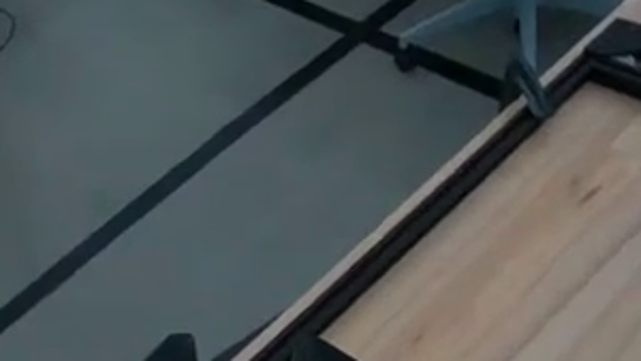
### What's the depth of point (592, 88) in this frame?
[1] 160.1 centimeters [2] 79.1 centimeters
[2]

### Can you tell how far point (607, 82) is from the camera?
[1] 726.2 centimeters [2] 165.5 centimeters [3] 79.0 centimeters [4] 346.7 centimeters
[3]

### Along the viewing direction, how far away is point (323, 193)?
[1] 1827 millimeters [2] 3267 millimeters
[1]

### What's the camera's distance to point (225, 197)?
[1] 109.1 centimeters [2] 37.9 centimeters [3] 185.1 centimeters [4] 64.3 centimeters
[3]

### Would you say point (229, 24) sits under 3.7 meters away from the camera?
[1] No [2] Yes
[2]

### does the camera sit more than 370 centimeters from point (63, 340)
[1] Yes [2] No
[2]

